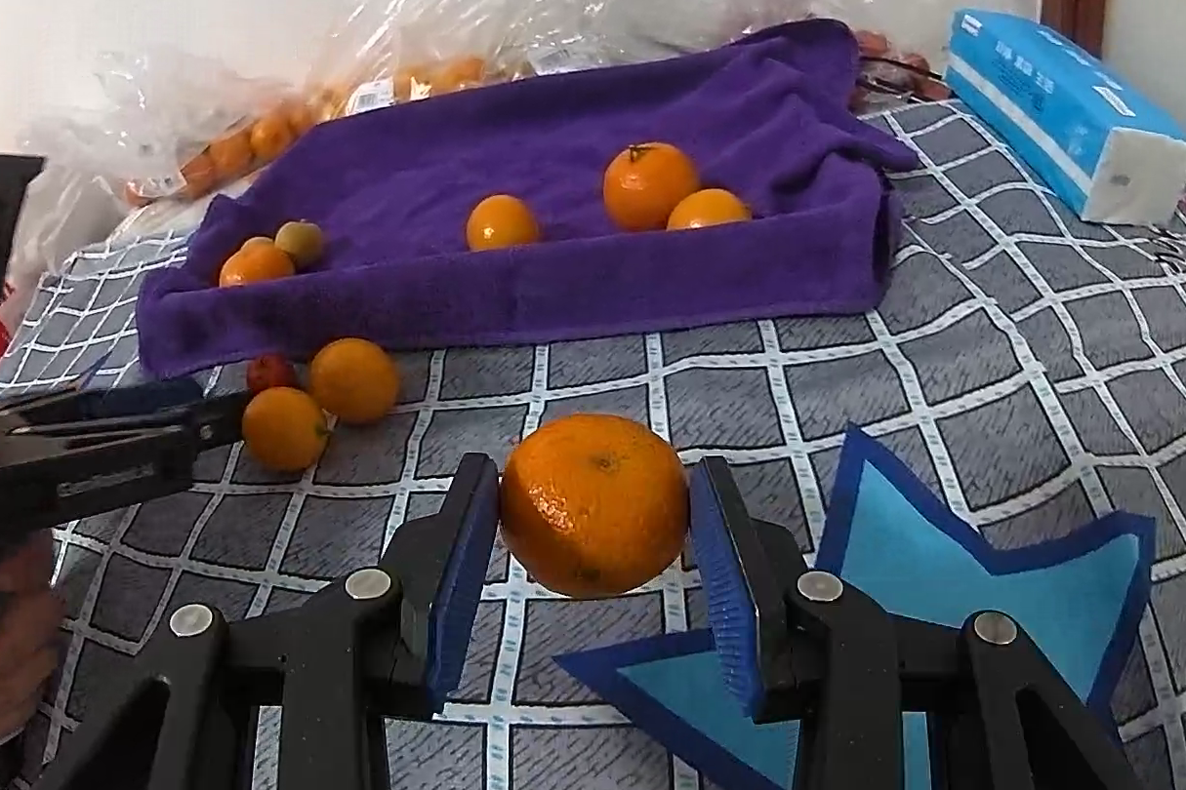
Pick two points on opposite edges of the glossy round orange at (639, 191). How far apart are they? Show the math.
Actual size: about 4.2 cm
Edge pixels: (613, 221), (678, 148)
Size in pixels = sqrt((678 - 613)^2 + (221 - 148)^2) = 98 px
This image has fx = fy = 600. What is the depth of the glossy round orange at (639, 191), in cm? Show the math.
Distance from the camera = focal length * actual size / size in pixels = 600 * 4.2 / 98 = 25.7 cm
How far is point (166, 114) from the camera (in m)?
0.37
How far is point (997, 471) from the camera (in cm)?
14.4
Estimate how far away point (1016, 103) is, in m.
0.25
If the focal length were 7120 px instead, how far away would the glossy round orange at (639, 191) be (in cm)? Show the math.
Distance from the camera = focal length * actual size / size in pixels = 7120 * 4.2 / 98 = 305.1 cm
